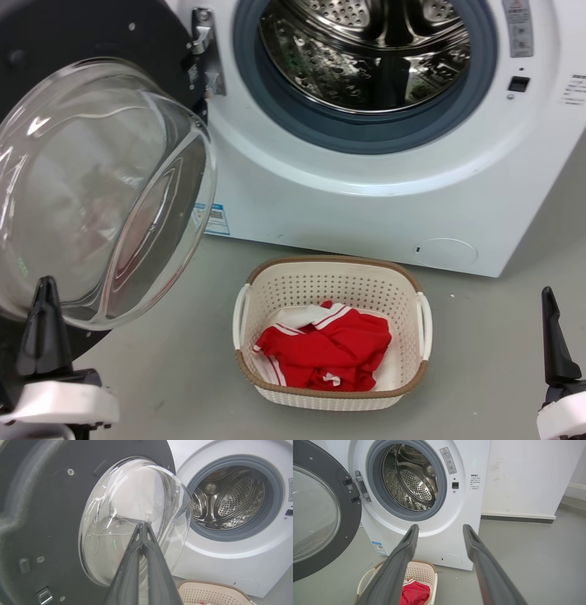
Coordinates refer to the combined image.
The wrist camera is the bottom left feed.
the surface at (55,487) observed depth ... 12.6 cm
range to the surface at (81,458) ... 14.0 cm
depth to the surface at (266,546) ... 43.7 cm
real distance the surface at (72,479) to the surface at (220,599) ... 70.5 cm
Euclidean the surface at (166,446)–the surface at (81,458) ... 22.7 cm
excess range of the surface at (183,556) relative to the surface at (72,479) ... 44.0 cm
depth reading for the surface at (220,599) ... 50.1 cm
